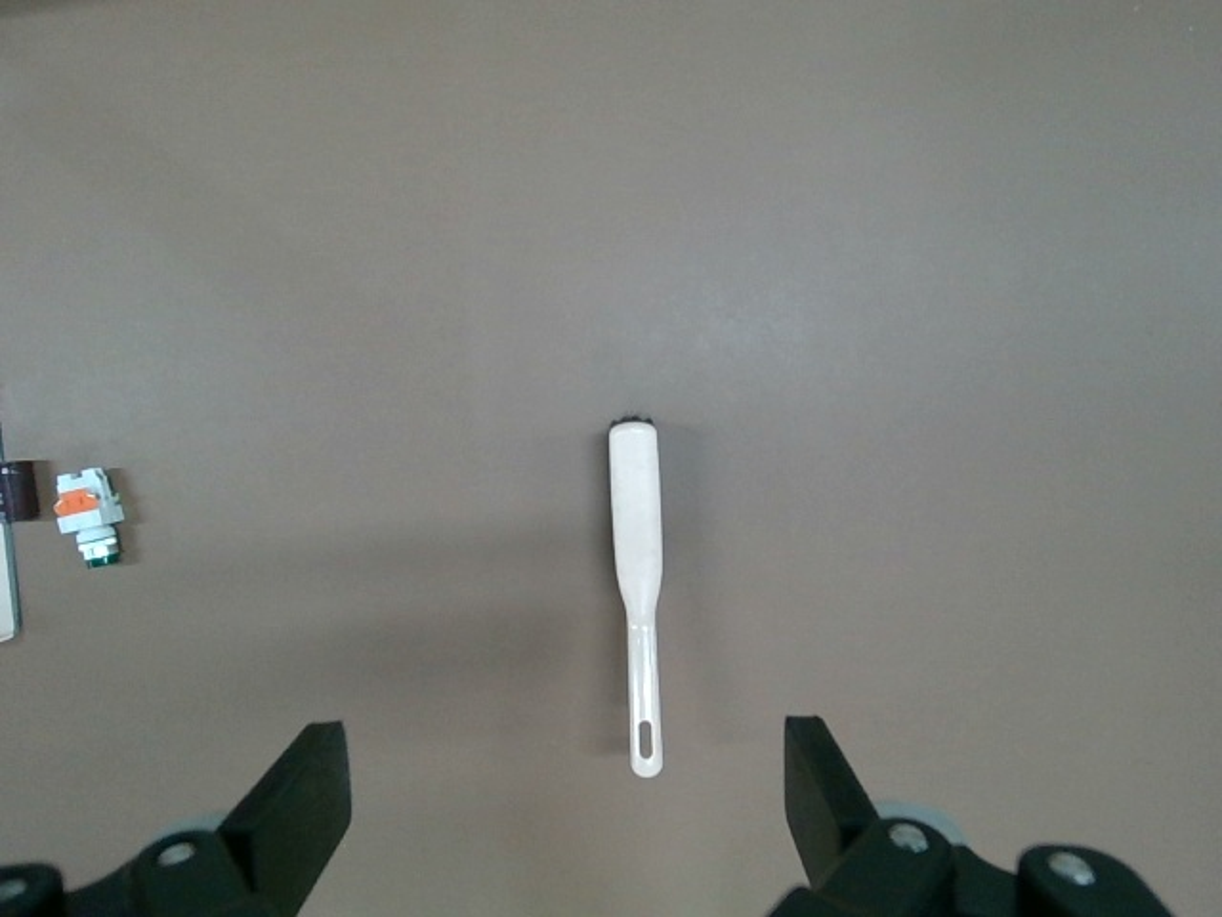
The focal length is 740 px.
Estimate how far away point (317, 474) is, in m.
0.64
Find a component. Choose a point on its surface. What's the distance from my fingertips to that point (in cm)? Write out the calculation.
Where the fingertips would meet: pixel (567, 730), depth ≈ 16.4 cm
Component: pixel (86, 507), depth ≈ 62.4 cm
Forward = object depth - fingertip depth = 62.4 - 16.4 = 46.0 cm
Right of the fingertips ≈ -44.0 cm
Down from the fingertips ≈ -2.1 cm
Distance = sqrt(forward^2 + right^2 + down^2) = sqrt(46.0^2 + (-44.0)^2 + (-2.1)^2) = 63.7 cm
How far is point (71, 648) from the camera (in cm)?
65.2
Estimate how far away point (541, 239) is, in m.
0.62
